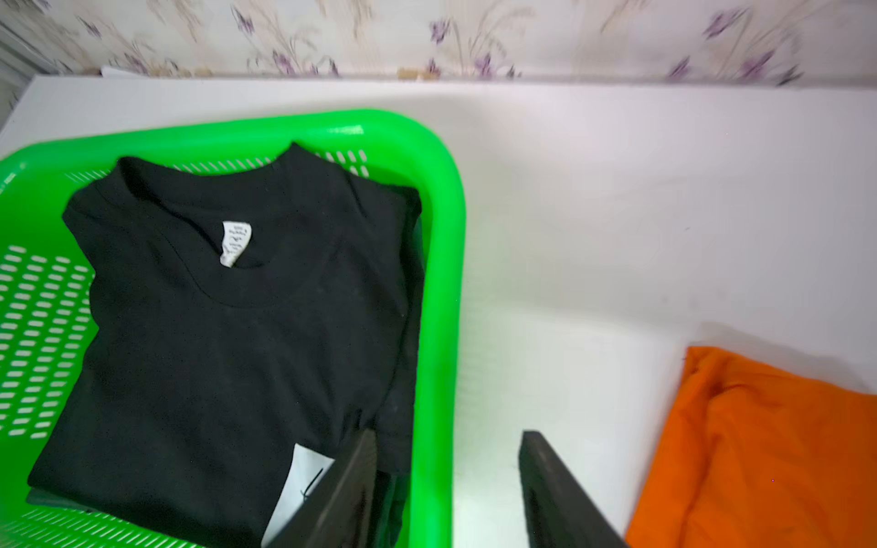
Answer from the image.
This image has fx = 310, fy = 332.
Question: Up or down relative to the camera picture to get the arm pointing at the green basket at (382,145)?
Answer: Up

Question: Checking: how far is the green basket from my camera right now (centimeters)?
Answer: Around 17.3 centimetres

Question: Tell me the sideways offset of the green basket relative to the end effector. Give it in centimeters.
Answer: Left by 3.5 centimetres

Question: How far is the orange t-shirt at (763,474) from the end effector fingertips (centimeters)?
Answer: Around 19.1 centimetres

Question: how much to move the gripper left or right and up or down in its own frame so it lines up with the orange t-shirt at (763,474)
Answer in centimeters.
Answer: Right by 17.1 centimetres; down by 7.6 centimetres

